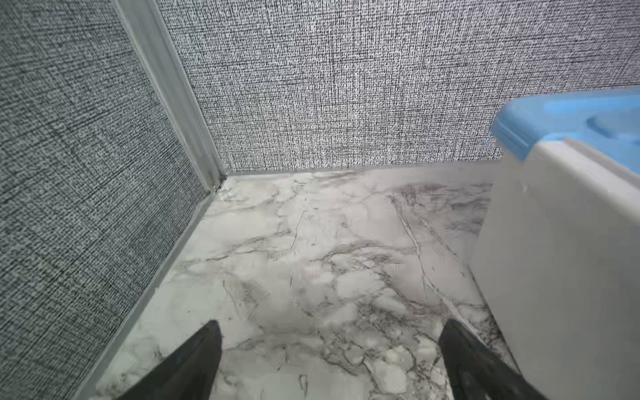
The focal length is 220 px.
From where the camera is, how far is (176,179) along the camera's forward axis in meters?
0.44

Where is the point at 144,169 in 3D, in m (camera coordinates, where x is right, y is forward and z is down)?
(-0.305, 0.367, -0.055)

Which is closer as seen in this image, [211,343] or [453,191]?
[211,343]

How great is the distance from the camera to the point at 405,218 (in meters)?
0.35

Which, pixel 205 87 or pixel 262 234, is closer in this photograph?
pixel 262 234

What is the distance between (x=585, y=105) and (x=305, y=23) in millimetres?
370

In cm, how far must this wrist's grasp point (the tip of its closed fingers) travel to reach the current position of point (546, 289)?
16.6

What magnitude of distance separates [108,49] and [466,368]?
50.6cm

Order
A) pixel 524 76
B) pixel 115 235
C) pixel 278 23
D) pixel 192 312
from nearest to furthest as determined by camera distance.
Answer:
1. pixel 192 312
2. pixel 115 235
3. pixel 278 23
4. pixel 524 76

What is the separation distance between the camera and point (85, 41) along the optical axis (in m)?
0.29

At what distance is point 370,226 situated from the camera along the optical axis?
1.140 ft

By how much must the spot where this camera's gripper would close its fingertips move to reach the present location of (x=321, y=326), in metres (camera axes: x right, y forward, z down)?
(-0.008, 0.152, 0.074)

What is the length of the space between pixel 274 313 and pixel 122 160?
12.27 inches

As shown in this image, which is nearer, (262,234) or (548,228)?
(548,228)

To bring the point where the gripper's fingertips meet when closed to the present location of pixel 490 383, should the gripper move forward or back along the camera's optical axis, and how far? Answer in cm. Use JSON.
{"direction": "back", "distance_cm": 3.0}

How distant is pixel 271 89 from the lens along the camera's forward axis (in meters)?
0.43

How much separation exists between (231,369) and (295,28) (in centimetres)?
45.4

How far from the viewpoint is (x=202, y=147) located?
0.47 m

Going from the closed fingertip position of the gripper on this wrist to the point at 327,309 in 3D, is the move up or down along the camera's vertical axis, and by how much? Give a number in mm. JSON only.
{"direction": "down", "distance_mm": 62}

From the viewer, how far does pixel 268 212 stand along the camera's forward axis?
38.8cm

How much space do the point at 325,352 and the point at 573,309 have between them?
0.20 metres

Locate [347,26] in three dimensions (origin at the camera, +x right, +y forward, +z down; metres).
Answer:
(0.029, 0.367, -0.275)

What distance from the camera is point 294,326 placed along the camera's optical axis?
24.8 cm

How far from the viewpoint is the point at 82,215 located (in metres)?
0.28

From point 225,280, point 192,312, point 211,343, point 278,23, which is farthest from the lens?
point 278,23

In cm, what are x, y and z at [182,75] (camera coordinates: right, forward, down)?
(-27.1, 41.0, -22.2)

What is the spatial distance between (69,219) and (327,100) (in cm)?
40.9
